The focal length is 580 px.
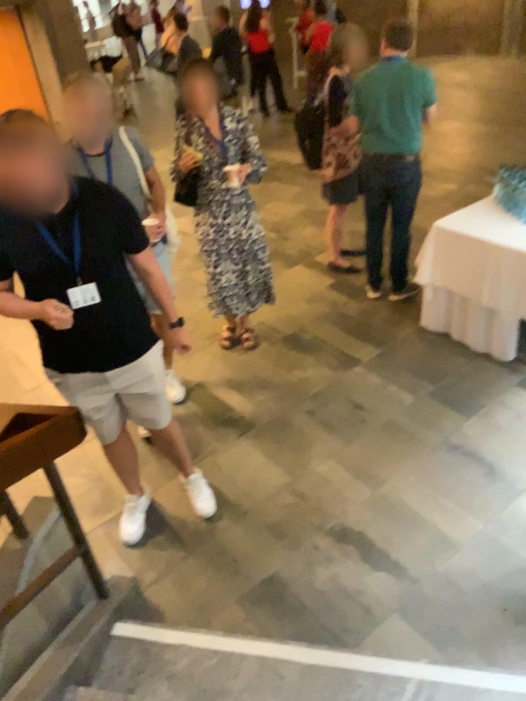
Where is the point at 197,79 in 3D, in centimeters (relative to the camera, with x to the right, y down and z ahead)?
(-34, -139, 305)

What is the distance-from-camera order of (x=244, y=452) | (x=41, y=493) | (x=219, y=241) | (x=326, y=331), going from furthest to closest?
(x=326, y=331) > (x=219, y=241) > (x=244, y=452) > (x=41, y=493)

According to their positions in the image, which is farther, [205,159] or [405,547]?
[205,159]

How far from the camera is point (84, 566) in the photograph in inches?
89.0

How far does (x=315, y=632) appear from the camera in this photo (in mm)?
2158

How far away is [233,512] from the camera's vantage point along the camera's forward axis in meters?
2.69

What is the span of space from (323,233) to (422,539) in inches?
122

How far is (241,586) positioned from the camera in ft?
7.73

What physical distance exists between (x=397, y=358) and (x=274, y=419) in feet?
2.83

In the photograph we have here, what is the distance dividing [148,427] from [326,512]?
90cm

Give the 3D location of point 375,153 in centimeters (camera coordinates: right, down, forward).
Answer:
(72, -121, 368)

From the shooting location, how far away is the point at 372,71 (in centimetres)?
348

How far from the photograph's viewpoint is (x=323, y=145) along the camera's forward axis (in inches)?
155

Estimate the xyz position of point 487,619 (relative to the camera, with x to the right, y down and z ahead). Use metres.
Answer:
(0.83, 1.01, 2.12)

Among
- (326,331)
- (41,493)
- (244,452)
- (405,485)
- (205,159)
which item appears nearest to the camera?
(41,493)

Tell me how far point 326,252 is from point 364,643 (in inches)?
123

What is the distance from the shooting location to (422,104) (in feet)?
11.3

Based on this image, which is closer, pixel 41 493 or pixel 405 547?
pixel 41 493

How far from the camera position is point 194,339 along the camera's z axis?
12.8 feet

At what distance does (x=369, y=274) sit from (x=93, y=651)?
9.63 feet

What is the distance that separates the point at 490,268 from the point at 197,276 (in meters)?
2.47

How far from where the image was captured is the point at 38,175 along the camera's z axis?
176cm

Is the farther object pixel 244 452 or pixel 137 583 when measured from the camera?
pixel 244 452
